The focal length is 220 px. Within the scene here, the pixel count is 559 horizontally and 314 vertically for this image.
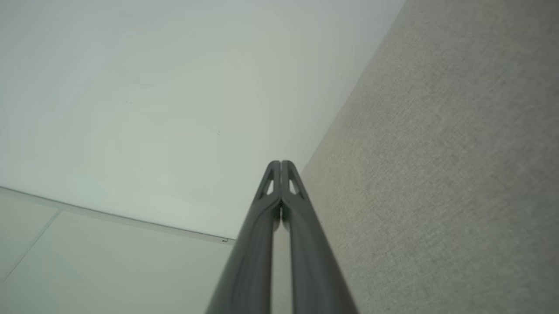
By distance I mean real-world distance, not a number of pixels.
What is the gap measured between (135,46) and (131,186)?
59.2 cm

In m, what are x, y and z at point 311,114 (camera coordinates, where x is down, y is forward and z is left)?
(-0.122, 0.654, -0.102)

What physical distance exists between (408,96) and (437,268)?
0.566ft

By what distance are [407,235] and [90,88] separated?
0.869 m

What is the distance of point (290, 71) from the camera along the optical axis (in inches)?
22.93

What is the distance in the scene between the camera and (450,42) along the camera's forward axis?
0.201 meters

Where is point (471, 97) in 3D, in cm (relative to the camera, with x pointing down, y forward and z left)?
(-4.4, 16.5, -15.5)

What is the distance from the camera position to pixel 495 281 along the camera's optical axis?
119mm

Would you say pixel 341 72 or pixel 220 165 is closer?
pixel 341 72

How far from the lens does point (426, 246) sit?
0.166 meters

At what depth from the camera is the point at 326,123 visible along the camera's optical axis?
668 millimetres

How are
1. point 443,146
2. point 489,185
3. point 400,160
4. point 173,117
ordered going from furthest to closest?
1. point 173,117
2. point 400,160
3. point 443,146
4. point 489,185

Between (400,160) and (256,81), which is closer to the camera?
(400,160)

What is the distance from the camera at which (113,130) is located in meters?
0.722

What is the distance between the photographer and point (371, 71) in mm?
340

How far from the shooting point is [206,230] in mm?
1052

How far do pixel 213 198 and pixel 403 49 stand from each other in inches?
33.35

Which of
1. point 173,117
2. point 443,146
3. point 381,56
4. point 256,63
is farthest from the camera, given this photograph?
point 173,117

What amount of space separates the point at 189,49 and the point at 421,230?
24.72 inches

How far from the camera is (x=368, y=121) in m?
0.299

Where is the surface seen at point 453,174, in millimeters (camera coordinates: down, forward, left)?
(16, 162, -136)

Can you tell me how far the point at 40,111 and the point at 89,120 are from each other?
0.556ft

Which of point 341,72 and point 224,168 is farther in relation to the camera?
point 224,168
